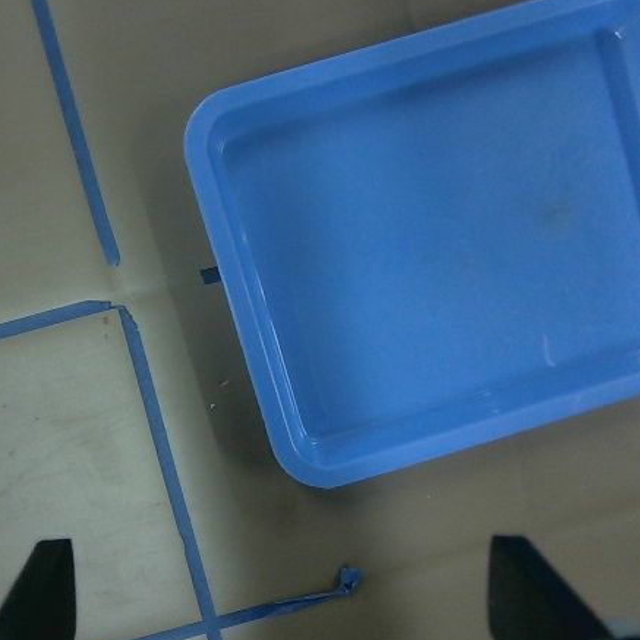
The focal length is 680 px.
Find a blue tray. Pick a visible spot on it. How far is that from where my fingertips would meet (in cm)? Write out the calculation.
Where the fingertips would meet: at (284, 544), depth ≈ 16.0 cm
Blue tray: at (451, 210), depth ≈ 45.1 cm
Forward = object depth − fingertip depth = 45.1 − 16.0 = 29.1 cm
Right of the fingertips ≈ 13.3 cm
Down from the fingertips ≈ -11.7 cm
Distance = √(forward² + right² + down²) = √(29.1² + 13.3² + (-11.7)²) = 34.1 cm
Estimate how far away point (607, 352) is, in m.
0.47
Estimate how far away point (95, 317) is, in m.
0.45
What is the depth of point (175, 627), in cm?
47.0
